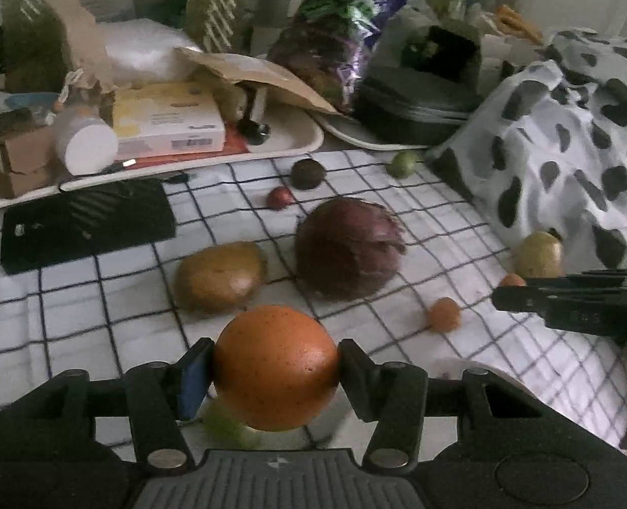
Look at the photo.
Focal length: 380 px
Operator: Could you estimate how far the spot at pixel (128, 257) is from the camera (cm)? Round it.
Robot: About 26 cm from the camera.
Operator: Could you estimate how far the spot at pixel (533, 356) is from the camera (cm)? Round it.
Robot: About 30 cm from the camera.
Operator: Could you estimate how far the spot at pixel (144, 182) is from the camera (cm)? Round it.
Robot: About 30 cm from the camera.
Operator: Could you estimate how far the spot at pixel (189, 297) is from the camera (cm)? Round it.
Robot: About 22 cm from the camera.
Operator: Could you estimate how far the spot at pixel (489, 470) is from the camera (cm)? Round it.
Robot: About 5 cm from the camera.
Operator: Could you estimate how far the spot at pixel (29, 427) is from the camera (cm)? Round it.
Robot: About 6 cm from the camera.
